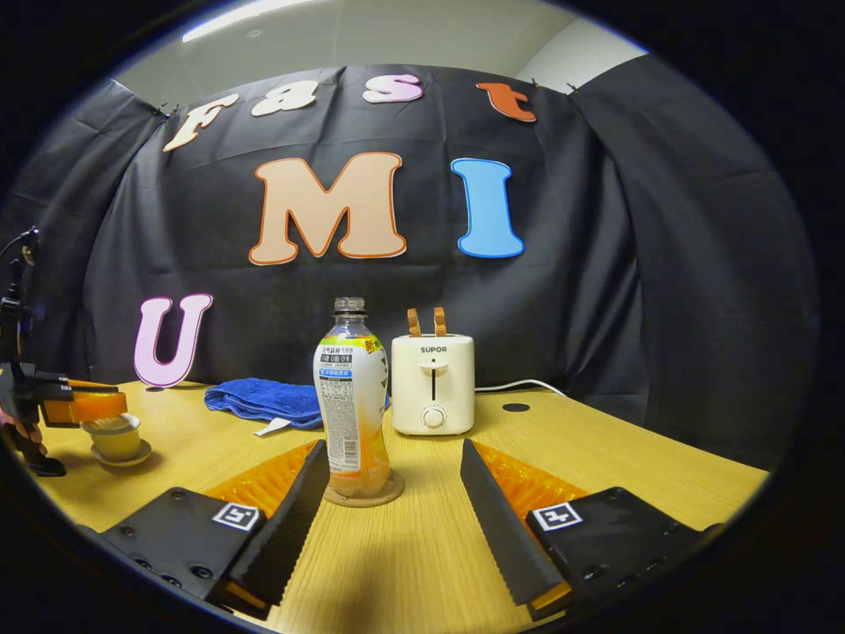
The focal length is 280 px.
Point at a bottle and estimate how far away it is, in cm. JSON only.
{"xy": [351, 364], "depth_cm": 20.7}
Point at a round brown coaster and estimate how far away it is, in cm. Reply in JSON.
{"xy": [394, 485], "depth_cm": 24.7}
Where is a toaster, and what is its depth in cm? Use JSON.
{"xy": [433, 359], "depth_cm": 38.1}
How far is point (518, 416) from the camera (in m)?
0.46
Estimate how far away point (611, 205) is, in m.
0.52
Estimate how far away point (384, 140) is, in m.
0.61
